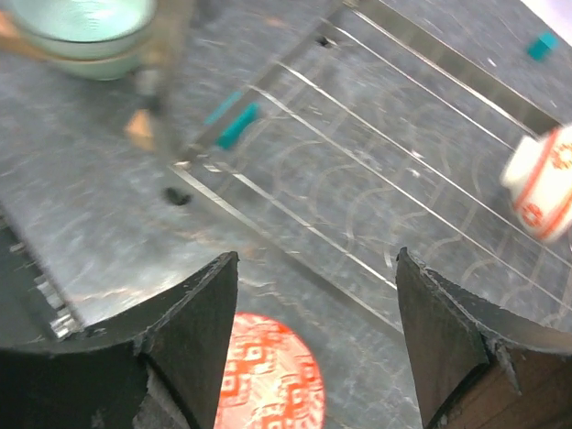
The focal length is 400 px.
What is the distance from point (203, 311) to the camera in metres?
0.106

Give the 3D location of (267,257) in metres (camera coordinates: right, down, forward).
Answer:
(-0.016, 0.038, 0.360)

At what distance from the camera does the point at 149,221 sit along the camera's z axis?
35.9 centimetres

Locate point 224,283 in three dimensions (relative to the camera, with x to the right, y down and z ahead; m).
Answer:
(-0.019, 0.022, 0.128)

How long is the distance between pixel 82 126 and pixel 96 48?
8.2cm

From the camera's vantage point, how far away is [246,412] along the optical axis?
11.73 inches

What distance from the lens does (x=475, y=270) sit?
0.382 meters

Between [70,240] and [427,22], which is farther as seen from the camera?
[427,22]

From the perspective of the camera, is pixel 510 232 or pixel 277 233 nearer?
pixel 277 233

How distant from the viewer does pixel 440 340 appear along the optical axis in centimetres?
9.3

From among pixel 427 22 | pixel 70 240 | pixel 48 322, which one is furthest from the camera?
pixel 427 22

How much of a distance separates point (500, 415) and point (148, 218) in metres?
0.336

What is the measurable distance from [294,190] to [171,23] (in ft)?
0.664

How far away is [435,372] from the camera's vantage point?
97 millimetres

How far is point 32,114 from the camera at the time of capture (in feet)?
1.257

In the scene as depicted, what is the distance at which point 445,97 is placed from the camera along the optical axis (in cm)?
46.7

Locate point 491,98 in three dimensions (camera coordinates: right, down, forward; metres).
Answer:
(0.221, -0.125, 0.405)

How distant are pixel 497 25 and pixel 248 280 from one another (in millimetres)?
503

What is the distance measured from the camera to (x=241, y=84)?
1.410 feet

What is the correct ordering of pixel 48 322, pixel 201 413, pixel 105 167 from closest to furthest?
pixel 201 413 < pixel 48 322 < pixel 105 167

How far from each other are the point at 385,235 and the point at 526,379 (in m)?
0.338

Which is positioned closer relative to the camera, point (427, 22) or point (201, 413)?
point (201, 413)

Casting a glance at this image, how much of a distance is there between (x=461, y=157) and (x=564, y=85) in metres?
0.228
